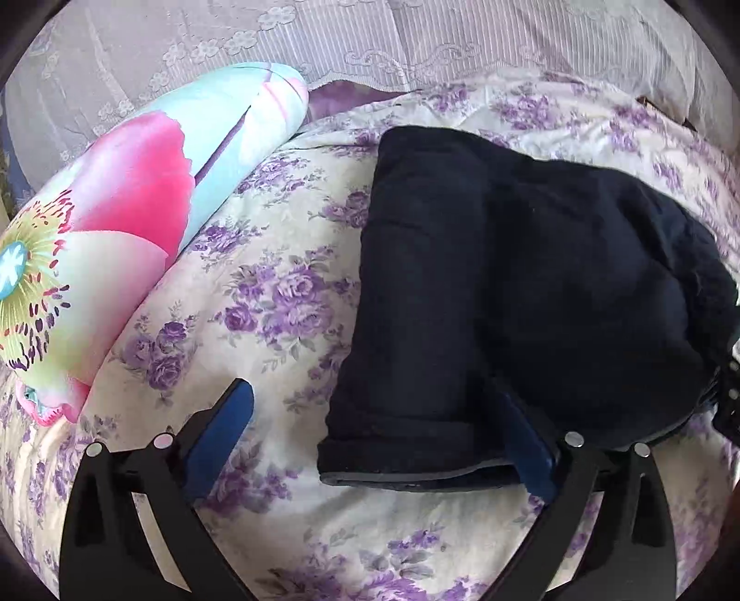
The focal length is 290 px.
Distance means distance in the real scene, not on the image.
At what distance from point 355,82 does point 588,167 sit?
0.310m

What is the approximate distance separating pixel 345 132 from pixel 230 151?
5.00 inches

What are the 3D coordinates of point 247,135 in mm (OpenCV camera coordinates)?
(-107, -152, 207)

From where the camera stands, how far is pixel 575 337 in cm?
9.0

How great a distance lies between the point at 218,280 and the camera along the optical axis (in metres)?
0.159

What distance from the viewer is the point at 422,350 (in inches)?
3.79

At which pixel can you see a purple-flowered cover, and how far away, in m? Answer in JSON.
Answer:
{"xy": [258, 286], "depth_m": 0.154}

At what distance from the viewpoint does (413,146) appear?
0.182 metres

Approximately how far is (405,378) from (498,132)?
25.0 cm

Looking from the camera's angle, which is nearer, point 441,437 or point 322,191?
point 441,437

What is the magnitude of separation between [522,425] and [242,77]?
355 millimetres

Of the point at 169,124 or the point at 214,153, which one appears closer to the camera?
the point at 169,124

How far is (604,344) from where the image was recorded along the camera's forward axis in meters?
0.083

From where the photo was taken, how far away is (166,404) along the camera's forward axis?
106mm

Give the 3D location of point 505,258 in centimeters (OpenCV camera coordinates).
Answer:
(6.5, -2.2, 12.2)

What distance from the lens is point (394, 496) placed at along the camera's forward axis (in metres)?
0.085

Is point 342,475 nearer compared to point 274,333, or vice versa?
point 342,475

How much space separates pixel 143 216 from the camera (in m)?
0.124
